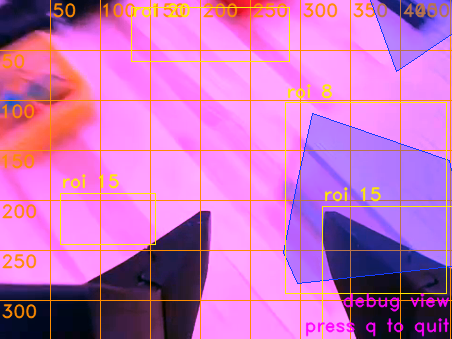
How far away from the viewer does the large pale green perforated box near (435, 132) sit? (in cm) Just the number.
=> 25.5
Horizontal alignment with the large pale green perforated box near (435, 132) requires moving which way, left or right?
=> right
